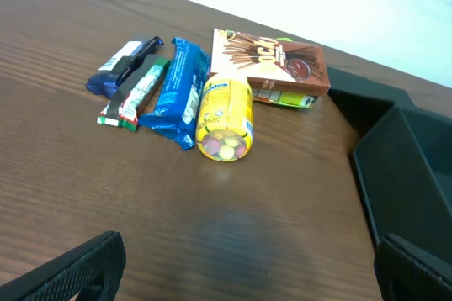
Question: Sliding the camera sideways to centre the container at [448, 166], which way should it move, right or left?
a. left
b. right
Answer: b. right

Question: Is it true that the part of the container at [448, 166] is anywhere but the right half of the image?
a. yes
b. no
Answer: b. no

